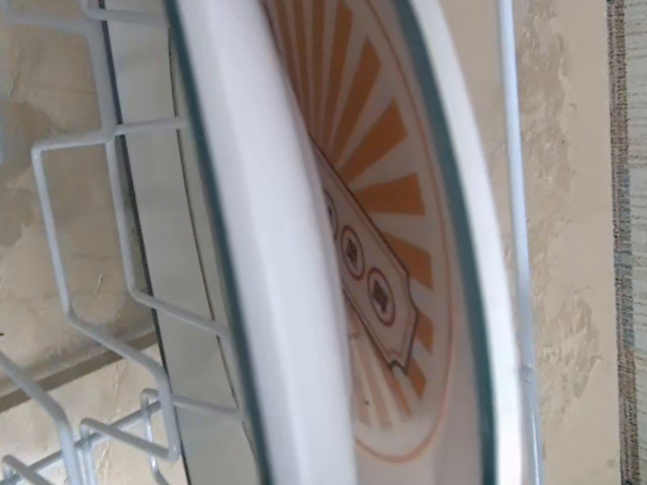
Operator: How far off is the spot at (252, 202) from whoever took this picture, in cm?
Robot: 6 cm
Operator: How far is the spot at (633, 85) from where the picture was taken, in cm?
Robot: 58 cm
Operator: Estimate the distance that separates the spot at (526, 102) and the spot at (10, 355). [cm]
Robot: 36 cm
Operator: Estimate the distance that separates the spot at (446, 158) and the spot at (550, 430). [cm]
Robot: 48 cm
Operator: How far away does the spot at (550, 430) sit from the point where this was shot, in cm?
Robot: 51 cm
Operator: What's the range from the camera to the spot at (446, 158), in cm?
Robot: 8 cm
